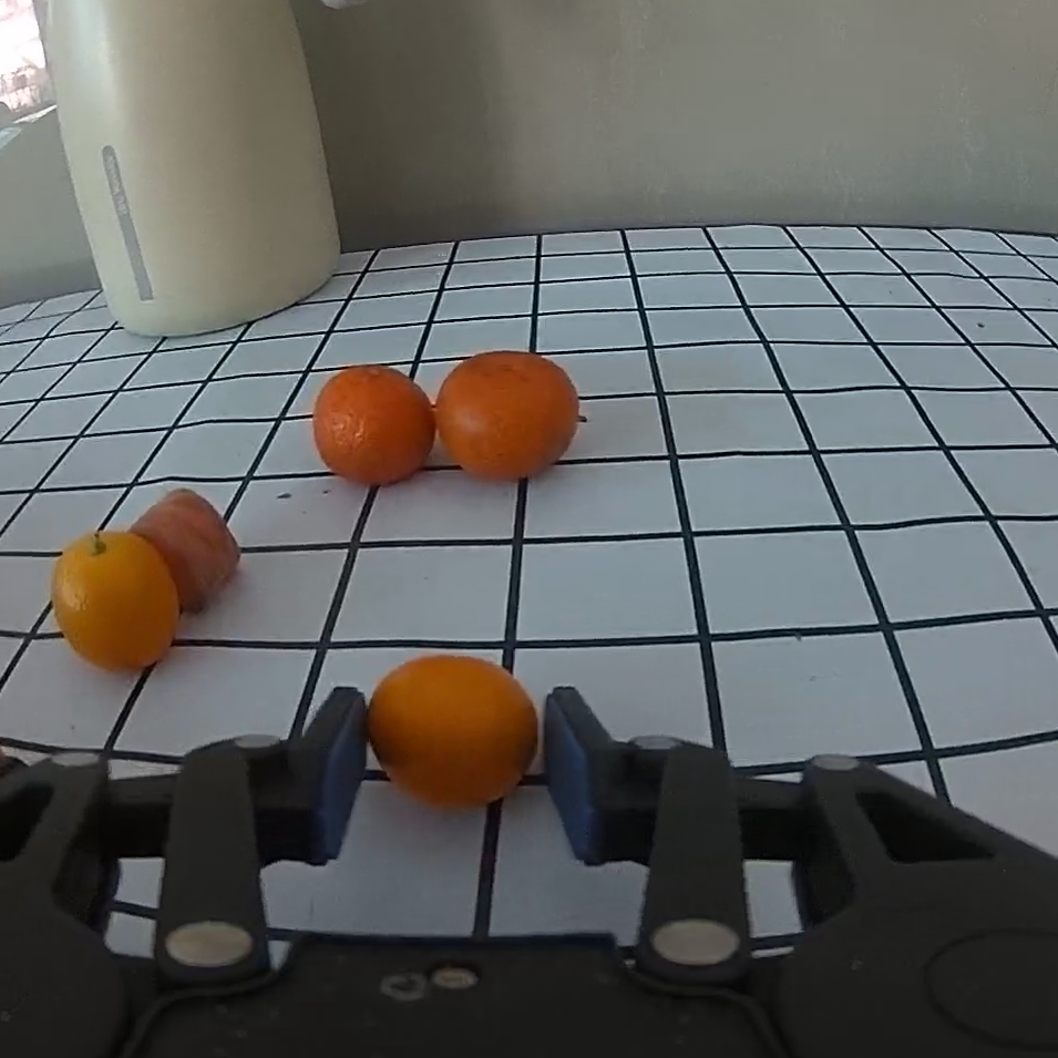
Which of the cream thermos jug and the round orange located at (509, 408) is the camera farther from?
the cream thermos jug
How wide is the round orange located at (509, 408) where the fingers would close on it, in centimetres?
about 4.3 cm
